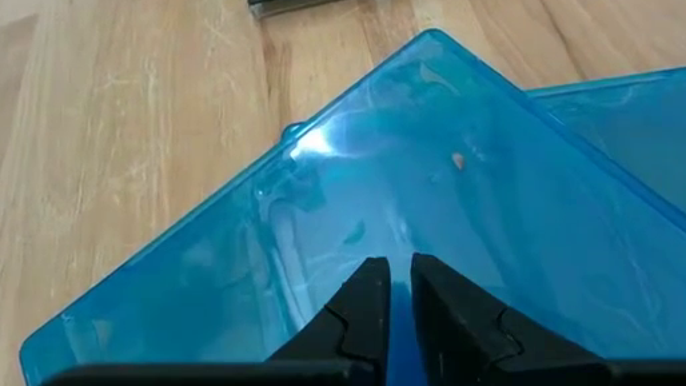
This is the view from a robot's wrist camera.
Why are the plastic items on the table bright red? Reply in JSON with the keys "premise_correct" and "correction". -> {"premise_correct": false, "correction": "The plastic items are blue, not red."}
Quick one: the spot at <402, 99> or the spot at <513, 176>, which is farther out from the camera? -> the spot at <402, 99>
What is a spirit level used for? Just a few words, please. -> Checking whether a surface is level
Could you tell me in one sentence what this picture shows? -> A black gripper is poised over two overlapping, see-through blue plastic items lying on a wooden surface.
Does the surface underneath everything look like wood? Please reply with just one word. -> Yes
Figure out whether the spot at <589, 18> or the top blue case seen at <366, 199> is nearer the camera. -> the top blue case seen at <366, 199>
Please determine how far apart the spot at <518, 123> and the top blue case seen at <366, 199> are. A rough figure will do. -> about 5 centimetres
